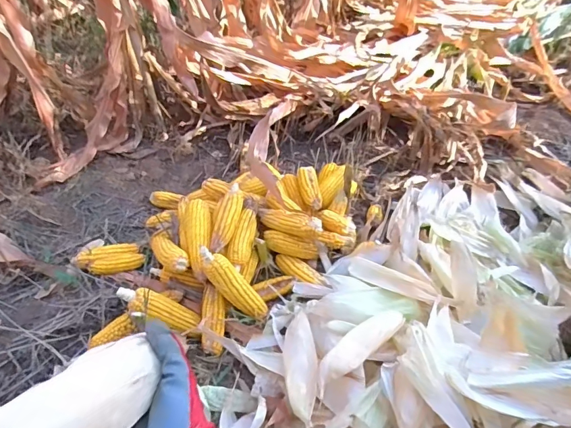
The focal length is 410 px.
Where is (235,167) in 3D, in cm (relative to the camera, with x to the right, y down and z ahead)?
(-16.3, -15.2, 133.2)

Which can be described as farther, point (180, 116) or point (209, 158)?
point (180, 116)

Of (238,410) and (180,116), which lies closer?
(238,410)

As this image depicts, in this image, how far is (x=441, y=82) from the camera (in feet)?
4.79

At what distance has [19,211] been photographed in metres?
1.16

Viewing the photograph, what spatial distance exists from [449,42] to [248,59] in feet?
2.69

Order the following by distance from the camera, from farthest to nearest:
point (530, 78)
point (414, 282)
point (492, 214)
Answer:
point (530, 78), point (492, 214), point (414, 282)

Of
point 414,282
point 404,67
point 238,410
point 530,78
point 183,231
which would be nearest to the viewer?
point 238,410

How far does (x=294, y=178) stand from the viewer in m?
1.14

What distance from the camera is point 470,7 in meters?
1.73

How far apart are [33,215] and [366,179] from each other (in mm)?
991

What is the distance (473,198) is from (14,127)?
1552 millimetres

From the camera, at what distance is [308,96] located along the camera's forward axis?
1468mm

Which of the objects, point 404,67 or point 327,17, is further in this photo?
point 327,17

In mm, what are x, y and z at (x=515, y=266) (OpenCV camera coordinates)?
(535, 123, 958)

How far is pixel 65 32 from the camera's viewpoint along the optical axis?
2398mm

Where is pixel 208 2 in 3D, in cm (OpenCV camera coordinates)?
(-28.3, -78.3, 152.2)

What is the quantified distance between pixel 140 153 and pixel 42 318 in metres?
0.66

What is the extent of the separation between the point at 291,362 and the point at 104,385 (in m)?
0.50

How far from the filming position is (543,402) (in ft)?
2.02

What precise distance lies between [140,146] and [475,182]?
1.11 meters

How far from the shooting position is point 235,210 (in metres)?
0.97

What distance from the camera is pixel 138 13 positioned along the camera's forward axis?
125.2 cm
